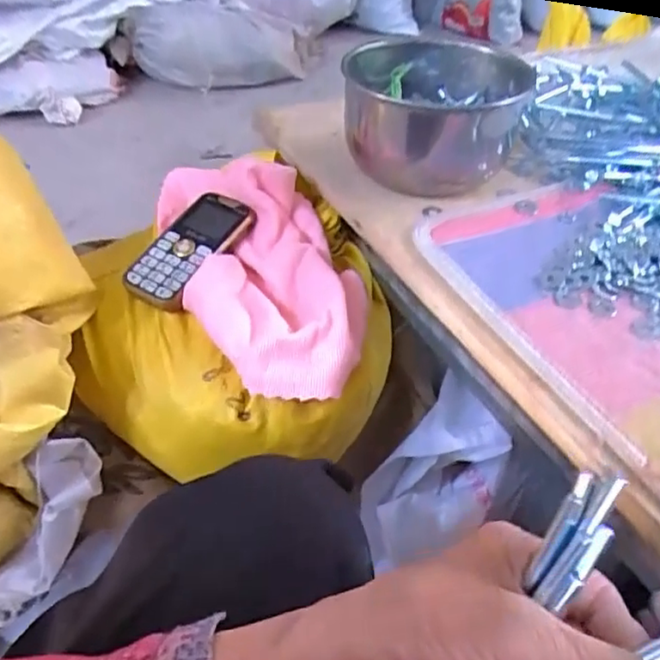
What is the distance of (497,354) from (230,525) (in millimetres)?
207

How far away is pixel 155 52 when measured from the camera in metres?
1.553

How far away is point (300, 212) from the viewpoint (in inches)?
22.85

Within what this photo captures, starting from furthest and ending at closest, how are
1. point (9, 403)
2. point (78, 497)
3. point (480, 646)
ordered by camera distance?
point (78, 497) > point (9, 403) > point (480, 646)

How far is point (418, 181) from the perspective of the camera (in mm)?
627

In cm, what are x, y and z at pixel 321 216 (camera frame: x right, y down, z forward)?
(-0.8, -11.0, 59.2)

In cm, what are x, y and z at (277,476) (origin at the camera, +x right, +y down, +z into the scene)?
(-3.1, 8.7, 36.3)

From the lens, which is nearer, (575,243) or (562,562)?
(562,562)

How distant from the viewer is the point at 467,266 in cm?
48.7

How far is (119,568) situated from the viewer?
34.2 centimetres

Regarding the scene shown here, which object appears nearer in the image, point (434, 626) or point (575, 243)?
point (434, 626)

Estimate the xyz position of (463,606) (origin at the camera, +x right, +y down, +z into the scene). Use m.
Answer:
(0.050, 0.104, 0.232)

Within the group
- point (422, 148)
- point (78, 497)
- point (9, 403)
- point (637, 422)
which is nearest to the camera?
point (637, 422)

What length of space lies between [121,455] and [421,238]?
0.318m

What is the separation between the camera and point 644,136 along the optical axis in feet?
2.071

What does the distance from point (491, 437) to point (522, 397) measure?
5.51 inches

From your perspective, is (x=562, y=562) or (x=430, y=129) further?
(x=430, y=129)

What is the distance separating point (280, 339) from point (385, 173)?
0.246 metres

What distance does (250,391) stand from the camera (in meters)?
0.483

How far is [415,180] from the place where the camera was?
2.051 feet

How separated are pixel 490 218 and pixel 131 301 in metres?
0.317

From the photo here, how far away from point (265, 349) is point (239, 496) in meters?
0.148

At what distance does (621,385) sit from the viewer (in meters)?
0.387
